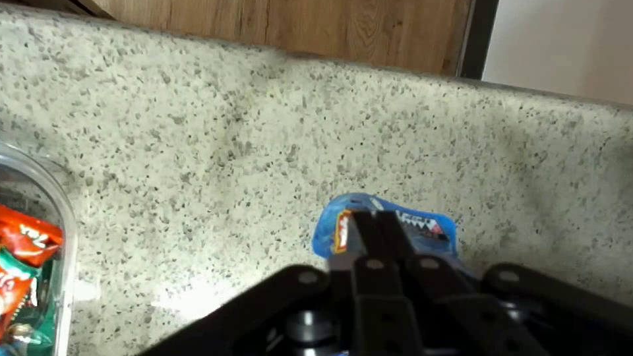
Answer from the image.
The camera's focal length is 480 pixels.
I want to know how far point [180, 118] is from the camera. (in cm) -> About 31.4 cm
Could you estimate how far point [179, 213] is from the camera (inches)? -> About 12.8 in
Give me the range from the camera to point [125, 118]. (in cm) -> About 30.5 cm
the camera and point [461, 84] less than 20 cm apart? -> No
